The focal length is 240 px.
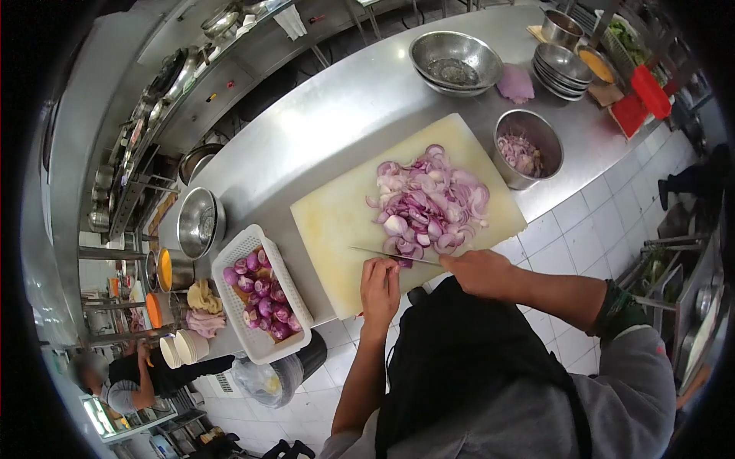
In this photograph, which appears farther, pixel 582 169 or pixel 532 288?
pixel 582 169

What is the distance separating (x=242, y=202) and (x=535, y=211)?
0.82 meters

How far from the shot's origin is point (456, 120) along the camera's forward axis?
0.48 meters

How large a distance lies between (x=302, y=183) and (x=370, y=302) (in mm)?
379

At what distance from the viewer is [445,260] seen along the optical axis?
407mm

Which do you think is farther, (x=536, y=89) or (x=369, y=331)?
(x=536, y=89)

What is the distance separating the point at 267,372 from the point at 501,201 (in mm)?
1297

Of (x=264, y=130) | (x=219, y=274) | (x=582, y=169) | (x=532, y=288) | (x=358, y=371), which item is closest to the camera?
(x=532, y=288)

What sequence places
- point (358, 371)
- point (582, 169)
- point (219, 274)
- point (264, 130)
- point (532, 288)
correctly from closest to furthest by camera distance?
point (532, 288) < point (358, 371) < point (582, 169) < point (219, 274) < point (264, 130)

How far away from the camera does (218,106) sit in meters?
1.28

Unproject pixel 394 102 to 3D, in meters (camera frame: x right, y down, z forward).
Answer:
(0.033, -0.346, 0.562)

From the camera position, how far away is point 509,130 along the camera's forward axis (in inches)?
18.09

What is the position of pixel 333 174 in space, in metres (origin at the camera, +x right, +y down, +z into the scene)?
(-0.127, -0.149, 0.587)

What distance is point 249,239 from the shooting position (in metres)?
0.54

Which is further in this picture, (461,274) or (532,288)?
(461,274)

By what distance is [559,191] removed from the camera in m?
0.45

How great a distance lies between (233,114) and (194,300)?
1.90m

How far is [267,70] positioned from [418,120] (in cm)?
145.9

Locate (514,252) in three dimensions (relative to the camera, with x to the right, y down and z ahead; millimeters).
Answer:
(814, 125, 1292)

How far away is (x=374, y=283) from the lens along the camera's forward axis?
0.42 metres

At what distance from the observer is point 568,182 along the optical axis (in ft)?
1.47

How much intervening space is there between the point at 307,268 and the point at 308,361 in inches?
37.45

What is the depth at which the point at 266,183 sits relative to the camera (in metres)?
0.64
